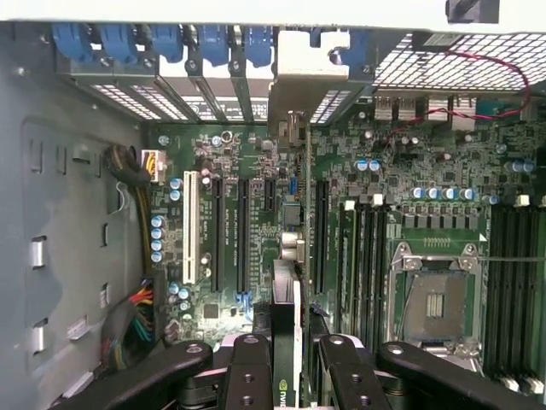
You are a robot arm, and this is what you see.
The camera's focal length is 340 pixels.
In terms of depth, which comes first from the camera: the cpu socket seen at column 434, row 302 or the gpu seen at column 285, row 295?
gpu
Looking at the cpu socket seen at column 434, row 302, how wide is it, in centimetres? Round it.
8
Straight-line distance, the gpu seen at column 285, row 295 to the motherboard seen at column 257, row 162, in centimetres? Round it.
15
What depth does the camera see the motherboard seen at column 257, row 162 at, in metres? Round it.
0.27
